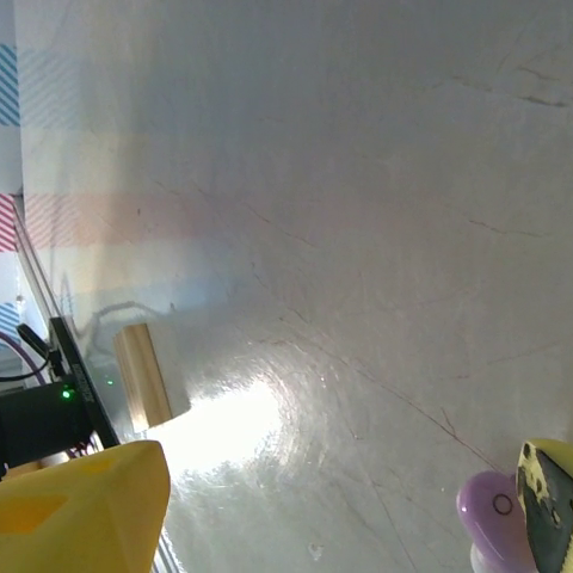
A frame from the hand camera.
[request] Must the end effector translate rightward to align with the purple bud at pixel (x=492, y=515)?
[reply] yes
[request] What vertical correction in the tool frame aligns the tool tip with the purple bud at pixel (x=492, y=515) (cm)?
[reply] Jog 1.5 cm down.
